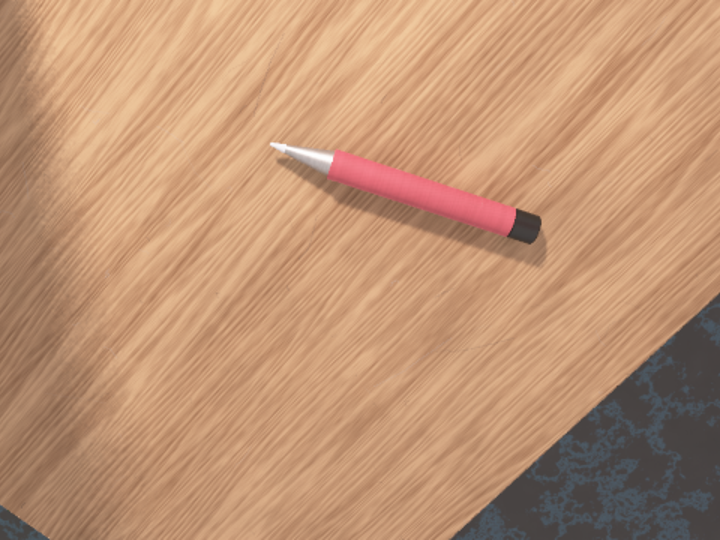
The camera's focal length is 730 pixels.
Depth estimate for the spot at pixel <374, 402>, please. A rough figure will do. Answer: 43 cm.
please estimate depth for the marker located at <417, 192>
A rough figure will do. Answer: Approximately 38 cm.
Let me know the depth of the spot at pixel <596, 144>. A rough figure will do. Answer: I'd estimate 39 cm.
